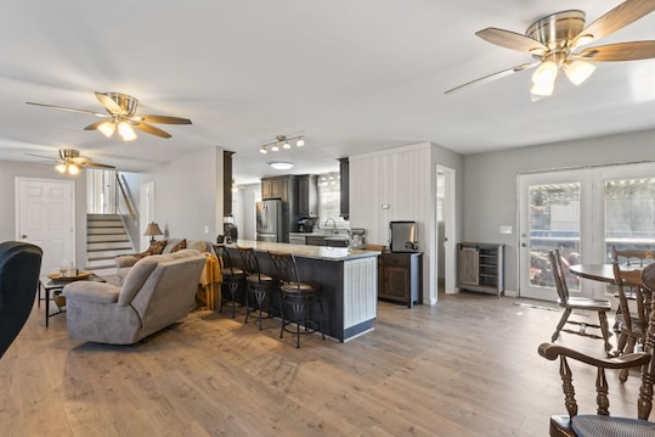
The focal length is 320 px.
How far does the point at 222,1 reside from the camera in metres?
1.69

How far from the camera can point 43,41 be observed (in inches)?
80.2

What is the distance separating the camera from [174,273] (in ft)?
11.2

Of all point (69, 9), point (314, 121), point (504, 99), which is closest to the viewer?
point (69, 9)

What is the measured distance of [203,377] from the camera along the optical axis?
9.13ft

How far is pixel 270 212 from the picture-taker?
828 centimetres

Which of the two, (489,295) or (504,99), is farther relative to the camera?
(489,295)

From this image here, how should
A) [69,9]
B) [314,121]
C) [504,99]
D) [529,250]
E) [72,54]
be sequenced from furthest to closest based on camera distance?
[529,250]
[314,121]
[504,99]
[72,54]
[69,9]

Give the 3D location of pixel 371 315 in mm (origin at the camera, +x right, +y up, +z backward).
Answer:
(525, -1166, -3949)

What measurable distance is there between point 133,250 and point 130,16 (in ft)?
25.0

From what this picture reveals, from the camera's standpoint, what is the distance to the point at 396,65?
7.94 feet

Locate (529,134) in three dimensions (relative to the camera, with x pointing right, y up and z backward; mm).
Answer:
(2861, 1197, -4579)

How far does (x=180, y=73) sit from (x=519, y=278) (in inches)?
229

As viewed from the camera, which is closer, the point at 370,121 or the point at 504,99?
the point at 504,99

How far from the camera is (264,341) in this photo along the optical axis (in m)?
3.59

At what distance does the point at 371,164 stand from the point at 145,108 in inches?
143

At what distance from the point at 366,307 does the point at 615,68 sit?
125 inches

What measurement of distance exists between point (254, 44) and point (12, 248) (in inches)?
69.1

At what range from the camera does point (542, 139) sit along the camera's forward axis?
488 cm

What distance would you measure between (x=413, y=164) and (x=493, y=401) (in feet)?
11.6

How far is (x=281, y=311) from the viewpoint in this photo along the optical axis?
4037 millimetres

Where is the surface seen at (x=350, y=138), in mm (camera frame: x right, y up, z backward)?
(337, 1188, -4726)

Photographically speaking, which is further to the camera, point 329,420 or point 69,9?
point 329,420
